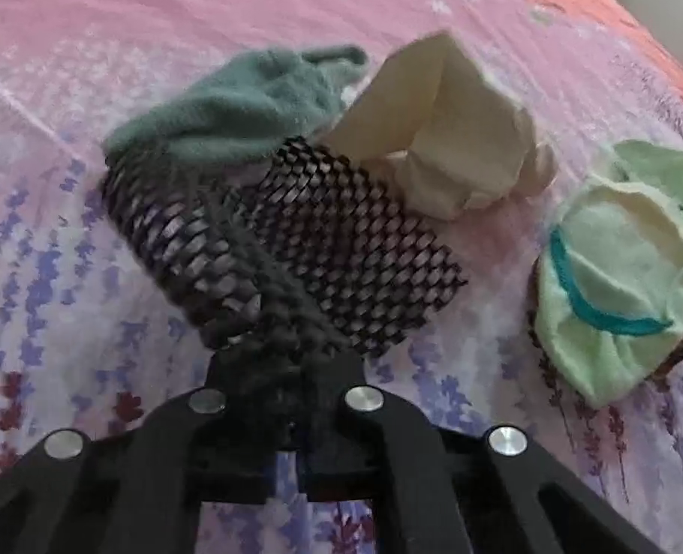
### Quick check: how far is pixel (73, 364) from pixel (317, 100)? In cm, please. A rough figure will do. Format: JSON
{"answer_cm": 13}

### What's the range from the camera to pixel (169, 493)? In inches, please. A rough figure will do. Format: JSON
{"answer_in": 2}

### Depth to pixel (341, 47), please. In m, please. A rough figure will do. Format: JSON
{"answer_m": 0.19}

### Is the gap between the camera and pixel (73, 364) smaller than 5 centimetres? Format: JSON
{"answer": false}

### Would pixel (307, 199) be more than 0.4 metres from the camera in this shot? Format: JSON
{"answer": false}

